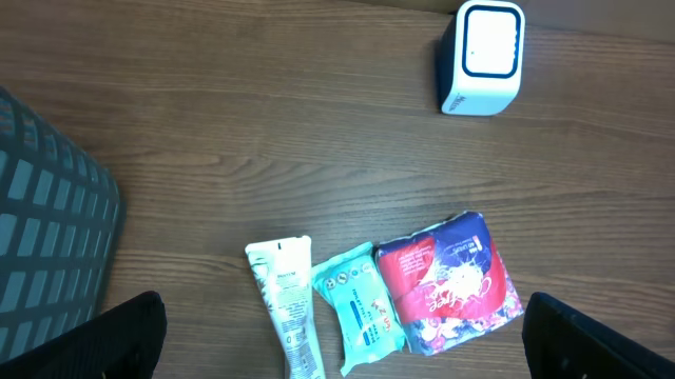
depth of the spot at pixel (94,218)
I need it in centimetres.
Around 31.8 cm
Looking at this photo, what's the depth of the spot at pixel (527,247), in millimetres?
Around 446 mm
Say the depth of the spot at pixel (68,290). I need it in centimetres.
Around 28.8 cm
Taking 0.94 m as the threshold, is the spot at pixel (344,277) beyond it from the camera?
No
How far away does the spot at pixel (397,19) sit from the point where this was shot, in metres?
Around 0.501 m
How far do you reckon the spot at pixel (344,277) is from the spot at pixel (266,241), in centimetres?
Around 10.4 cm
